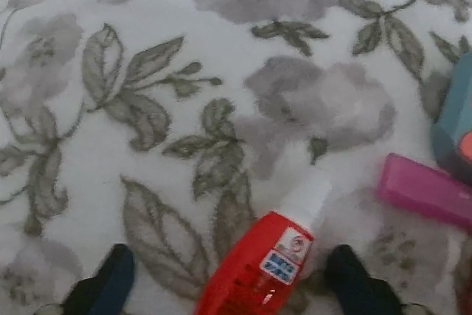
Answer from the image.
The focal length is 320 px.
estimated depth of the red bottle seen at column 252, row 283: 4 inches
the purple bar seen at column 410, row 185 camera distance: 5 inches
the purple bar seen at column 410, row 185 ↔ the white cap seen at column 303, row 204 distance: 2 inches
